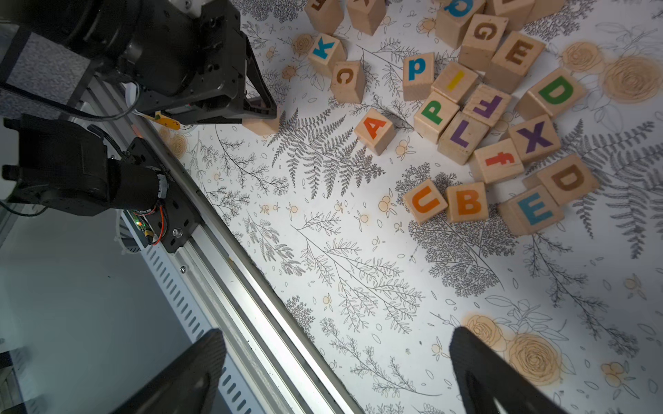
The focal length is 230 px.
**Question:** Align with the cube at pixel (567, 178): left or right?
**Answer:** Right.

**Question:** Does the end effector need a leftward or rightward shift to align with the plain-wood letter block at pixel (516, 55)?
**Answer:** Right.

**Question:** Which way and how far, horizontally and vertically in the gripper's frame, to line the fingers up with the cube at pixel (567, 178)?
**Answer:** Right: 17.9 centimetres; up: 2.7 centimetres.

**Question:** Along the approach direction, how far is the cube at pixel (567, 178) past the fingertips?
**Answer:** 10.9 centimetres.

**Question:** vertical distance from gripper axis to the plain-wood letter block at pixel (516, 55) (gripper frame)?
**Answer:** Up: 10.9 centimetres.

